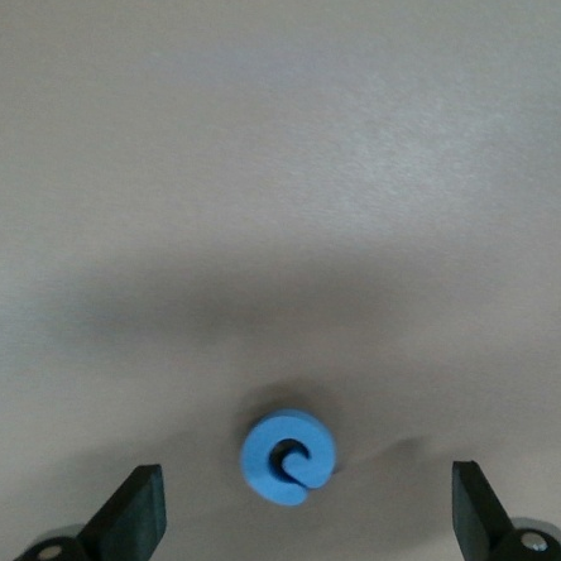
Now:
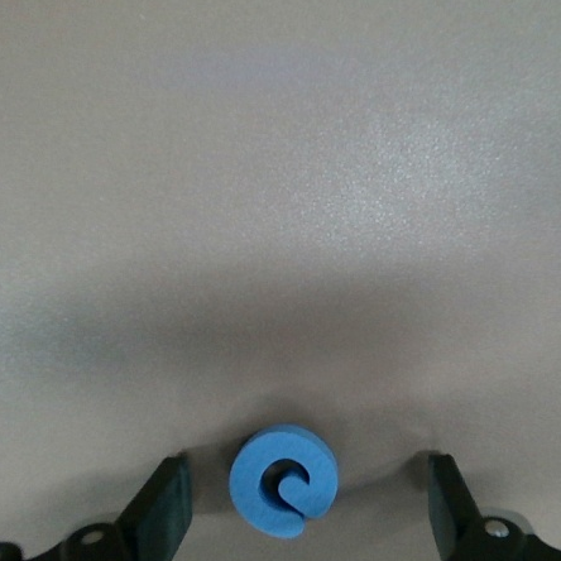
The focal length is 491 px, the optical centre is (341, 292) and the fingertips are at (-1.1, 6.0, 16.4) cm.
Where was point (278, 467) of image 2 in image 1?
[283, 445]
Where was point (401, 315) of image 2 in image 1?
[398, 294]
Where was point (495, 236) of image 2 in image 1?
[490, 214]
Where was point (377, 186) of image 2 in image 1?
[373, 170]
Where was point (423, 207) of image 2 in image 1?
[418, 189]
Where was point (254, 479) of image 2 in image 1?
[262, 456]
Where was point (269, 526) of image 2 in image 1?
[276, 495]
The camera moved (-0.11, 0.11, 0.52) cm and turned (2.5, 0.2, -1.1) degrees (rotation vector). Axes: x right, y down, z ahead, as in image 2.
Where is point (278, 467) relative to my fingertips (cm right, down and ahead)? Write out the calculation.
Match in image 1: (283, 445)
Lens distortion: small
With the camera's turn undone = (283, 445) rotated by (-2.5, -0.2, 1.1) degrees = (277, 468)
Parallax in x = 277 - 278 = -1 px, too small to triangulate
Depth by eye ≈ 15.0 cm
Right of the camera = (x - centre x) · depth / focal length = (278 - 341) · 15.0 / 491 = -1.9 cm
Down from the camera = (y - centre y) · depth / focal length = (467 - 292) · 15.0 / 491 = 5.3 cm
Offset = (right, down, depth) - fingertips = (-1.9, 5.3, 15.0) - (-1.1, 6.0, 16.4) = (-0.8, -0.7, -1.4) cm
Between the fingers? yes
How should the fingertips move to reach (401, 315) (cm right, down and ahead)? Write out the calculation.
Match in image 1: (398, 294)
Lens distortion: small
With the camera's turn undone = (398, 294) rotated by (-2.5, -0.2, 1.1) degrees = (396, 317)
Parallax in x = 396 - 401 = -5 px, too small to triangulate
Depth by eye ≈ 14.8 cm
Right of the camera = (x - centre x) · depth / focal length = (401 - 341) · 14.8 / 491 = 1.8 cm
Down from the camera = (y - centre y) · depth / focal length = (315 - 292) · 14.8 / 491 = 0.7 cm
Offset = (right, down, depth) - fingertips = (1.8, 0.7, 14.8) - (-1.1, 6.0, 16.4) = (2.9, -5.3, -1.6) cm
Between the fingers? no
